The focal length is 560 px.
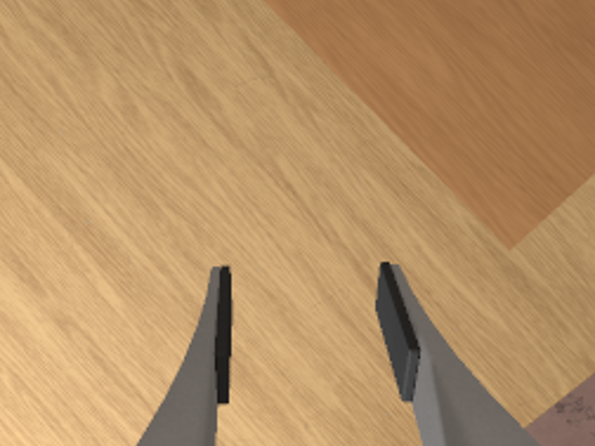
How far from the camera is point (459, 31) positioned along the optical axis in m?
0.392

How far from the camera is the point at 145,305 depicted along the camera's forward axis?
42.1 cm

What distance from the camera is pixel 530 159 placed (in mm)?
408

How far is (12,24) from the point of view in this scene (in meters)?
0.383

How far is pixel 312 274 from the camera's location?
1.376ft

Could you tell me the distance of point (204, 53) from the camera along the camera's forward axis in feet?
1.281

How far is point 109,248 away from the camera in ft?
1.356

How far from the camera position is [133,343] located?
42.6cm
